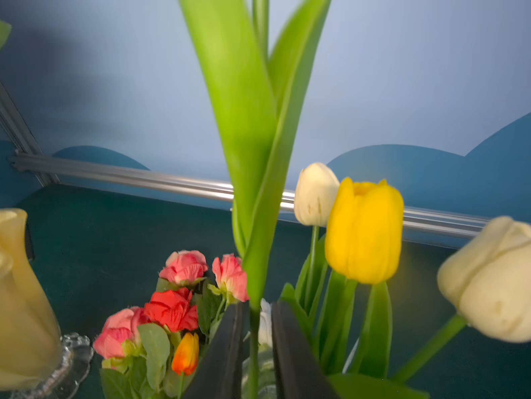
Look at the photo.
Which direction, left or right as seen by the camera, moves the white tulip at (315, 195) horizontally farther from the cream tulip at (508, 279)?
left
Suppose the white tulip at (315, 195) and the cream tulip at (508, 279) were shifted, keeping their distances from the camera, so it looked straight through both. Which would be at the back, the white tulip at (315, 195) or the cream tulip at (508, 279)?
the white tulip
Shove the cream tulip at (508, 279) away from the white tulip at (315, 195): does it go left or right in this picture?
right
Under the convention that brightness falls off with distance from the lens in a depth image, which object shows up more brightly, the white tulip at (315, 195) or the cream tulip at (508, 279)?
the cream tulip
